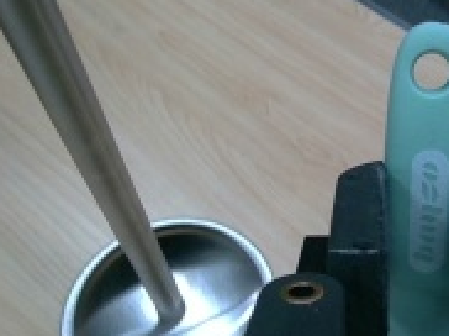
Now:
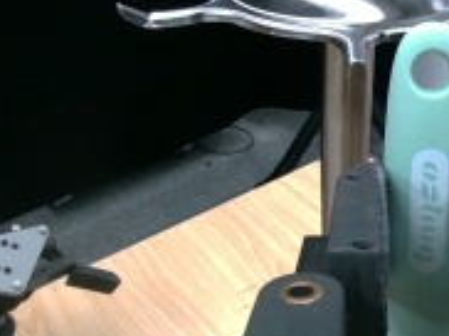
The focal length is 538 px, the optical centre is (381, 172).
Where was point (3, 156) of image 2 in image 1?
out of view
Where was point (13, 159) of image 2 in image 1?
out of view
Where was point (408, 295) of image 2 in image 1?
moved
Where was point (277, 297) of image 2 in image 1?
on the gripper
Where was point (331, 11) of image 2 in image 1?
out of view
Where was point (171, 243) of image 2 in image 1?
out of view
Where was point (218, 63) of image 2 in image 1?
out of view
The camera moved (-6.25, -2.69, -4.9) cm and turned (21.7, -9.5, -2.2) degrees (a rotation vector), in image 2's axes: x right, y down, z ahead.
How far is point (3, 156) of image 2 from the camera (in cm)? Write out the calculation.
Match in image 1: out of view, so can't triangulate
Depth by eye: about 140.9 cm
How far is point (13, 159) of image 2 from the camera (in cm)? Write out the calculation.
Match in image 1: out of view, so can't triangulate
Depth by eye: about 143.0 cm
